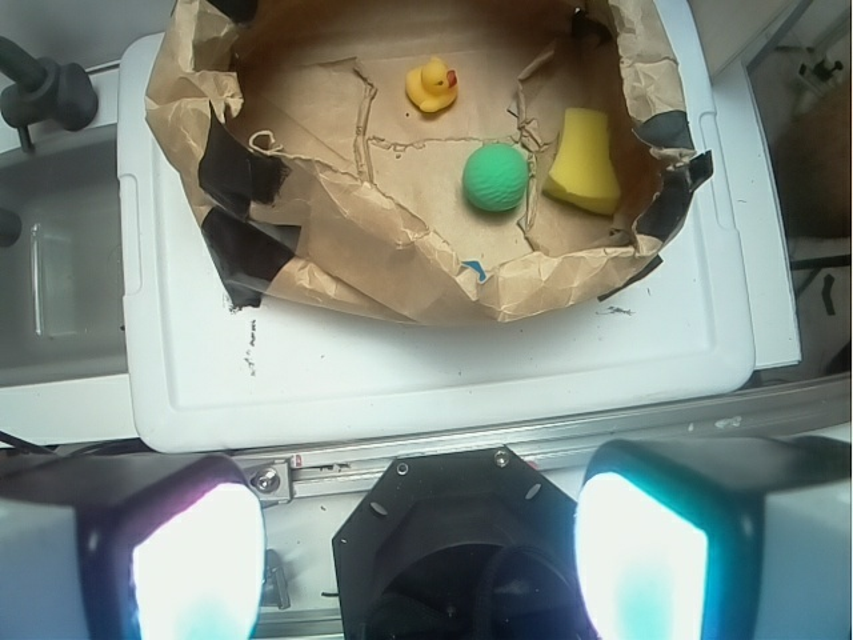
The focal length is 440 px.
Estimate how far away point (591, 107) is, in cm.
28.4
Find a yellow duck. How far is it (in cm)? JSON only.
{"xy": [431, 83], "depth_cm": 27.3}
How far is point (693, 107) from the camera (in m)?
0.292
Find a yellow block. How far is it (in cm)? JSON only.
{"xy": [581, 176], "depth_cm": 26.0}
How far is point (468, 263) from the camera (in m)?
0.283
